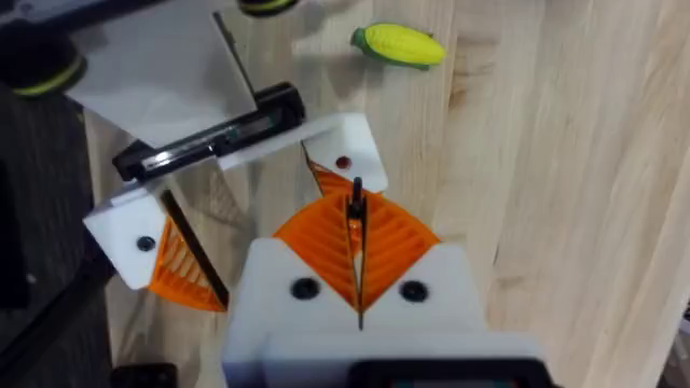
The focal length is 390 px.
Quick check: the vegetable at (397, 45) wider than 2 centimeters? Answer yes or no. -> yes
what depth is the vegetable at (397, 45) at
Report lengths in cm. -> approx. 36.2 centimeters
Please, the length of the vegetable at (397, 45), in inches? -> approx. 3.6 inches
